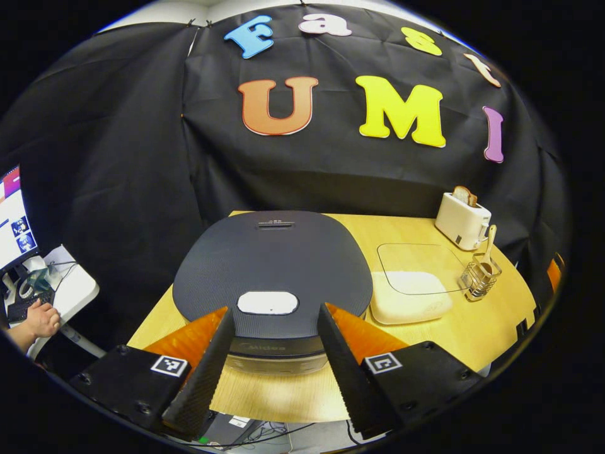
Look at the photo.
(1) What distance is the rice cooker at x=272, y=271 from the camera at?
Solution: 181 mm.
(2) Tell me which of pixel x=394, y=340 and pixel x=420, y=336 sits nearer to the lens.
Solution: Pixel x=394, y=340.
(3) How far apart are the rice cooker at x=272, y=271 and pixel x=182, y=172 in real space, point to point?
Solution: 781 mm.
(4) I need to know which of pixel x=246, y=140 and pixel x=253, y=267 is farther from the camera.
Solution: Pixel x=246, y=140.
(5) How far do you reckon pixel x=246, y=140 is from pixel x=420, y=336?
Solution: 811 mm.
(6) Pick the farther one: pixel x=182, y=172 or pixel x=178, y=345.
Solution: Pixel x=182, y=172.
